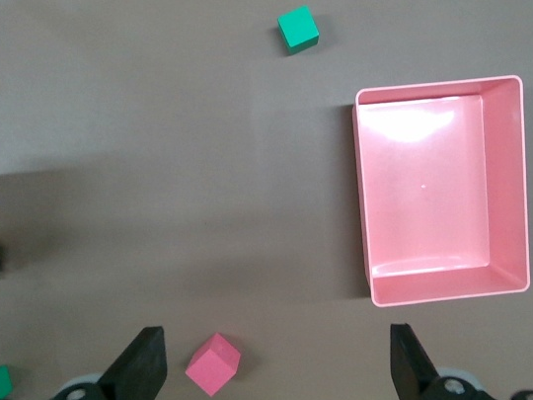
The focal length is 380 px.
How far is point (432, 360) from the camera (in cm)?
68.9
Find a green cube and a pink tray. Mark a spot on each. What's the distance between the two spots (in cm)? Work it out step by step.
Green cube: pixel (299, 32), depth ≈ 57.7 cm
Pink tray: pixel (440, 145), depth ≈ 64.5 cm
Offset in the image plane ≈ 28.9 cm
Depth offset = 64.5 - 57.7 = 6.8 cm
Total distance = √(offset in the image plane² + depth offset²) = √(28.9² + 6.8²) = 29.7 cm
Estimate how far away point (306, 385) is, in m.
0.689
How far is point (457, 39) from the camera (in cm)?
62.9
